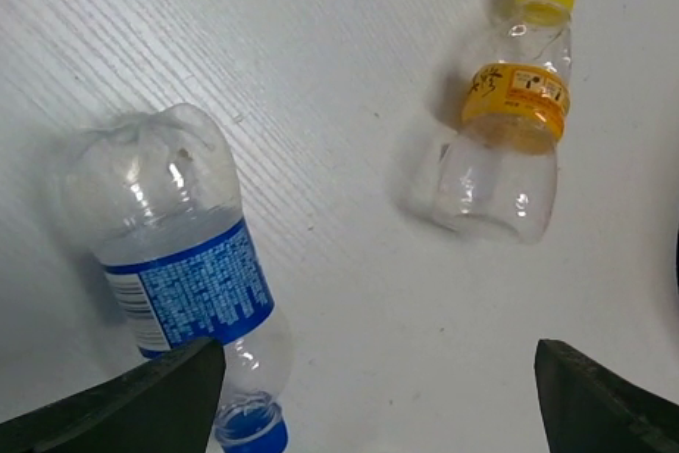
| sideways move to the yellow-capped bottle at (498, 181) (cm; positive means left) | -6 |
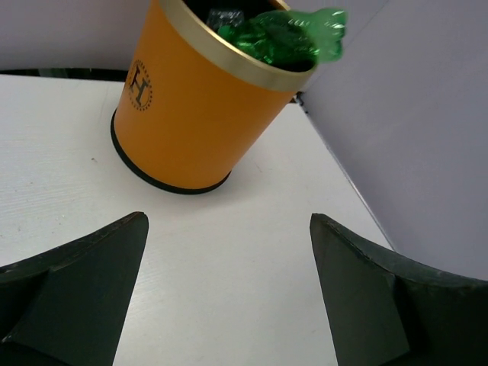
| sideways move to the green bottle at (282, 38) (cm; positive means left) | -6 |
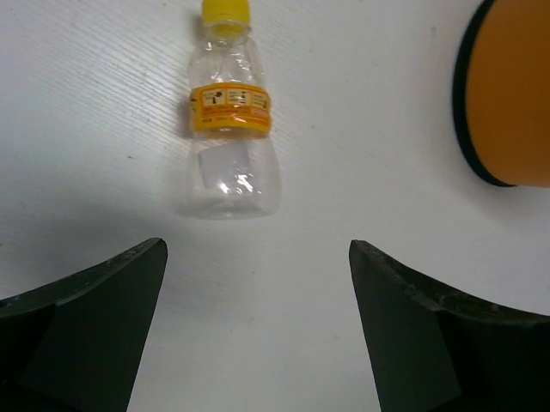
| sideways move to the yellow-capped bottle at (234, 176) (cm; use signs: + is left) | 2 |
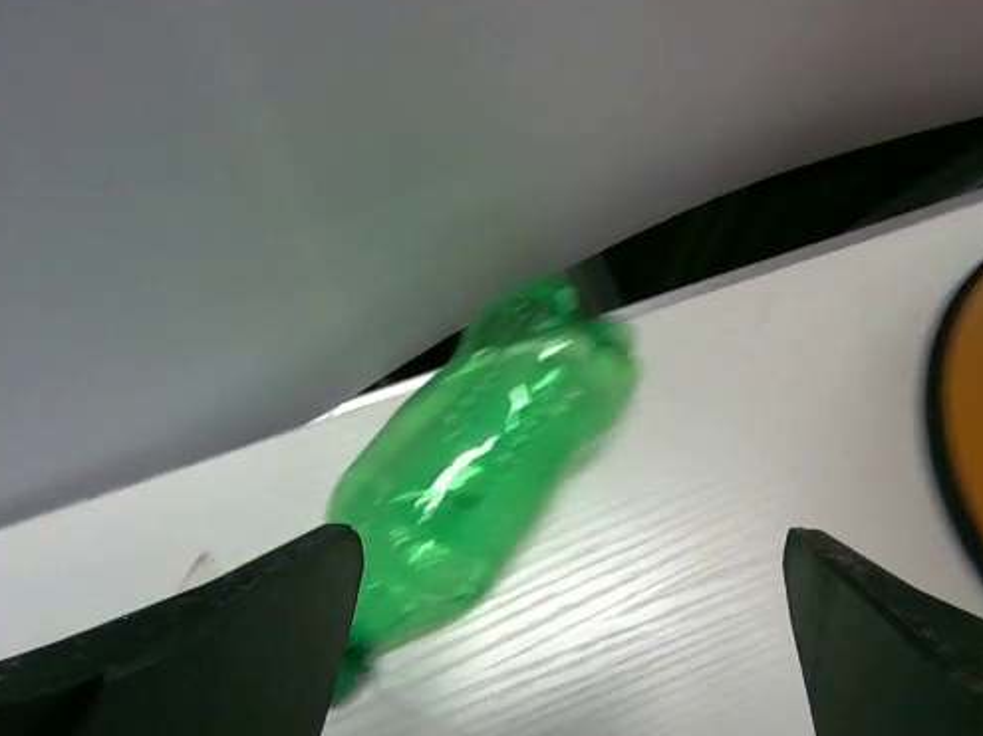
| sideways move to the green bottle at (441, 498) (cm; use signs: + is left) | 4 |
